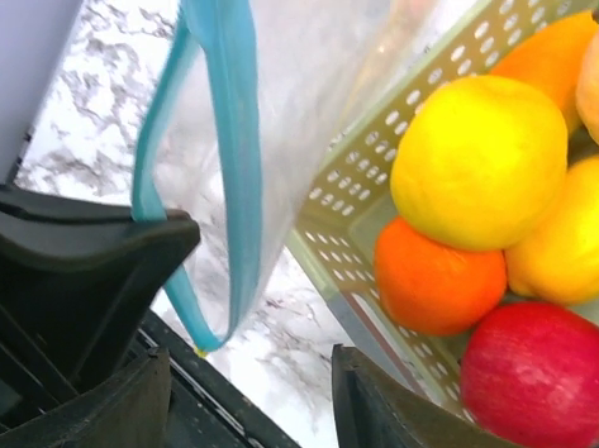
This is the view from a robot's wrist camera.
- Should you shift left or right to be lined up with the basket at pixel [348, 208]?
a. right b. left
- a.
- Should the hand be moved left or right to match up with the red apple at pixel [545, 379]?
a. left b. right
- b.
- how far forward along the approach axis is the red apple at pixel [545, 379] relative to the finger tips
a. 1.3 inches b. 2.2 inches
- a.
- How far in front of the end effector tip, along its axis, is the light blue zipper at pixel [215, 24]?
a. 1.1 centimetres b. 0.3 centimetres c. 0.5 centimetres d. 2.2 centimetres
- d.
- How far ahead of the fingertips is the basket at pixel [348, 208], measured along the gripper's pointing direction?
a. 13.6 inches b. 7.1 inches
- b.
